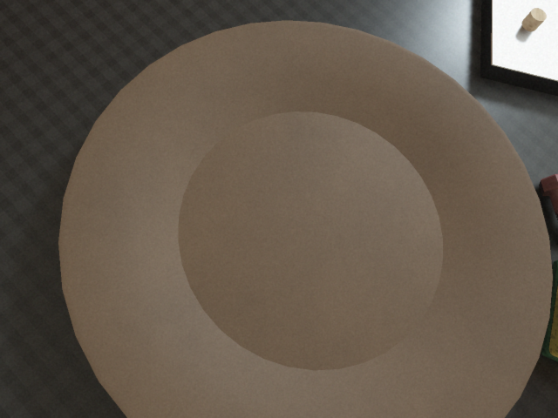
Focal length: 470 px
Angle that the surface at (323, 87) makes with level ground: 17°
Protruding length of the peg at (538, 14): 1 centimetre
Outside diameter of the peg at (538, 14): 1 centimetre
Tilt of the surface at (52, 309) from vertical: 90°
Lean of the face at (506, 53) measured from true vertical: 90°
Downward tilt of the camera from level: 68°
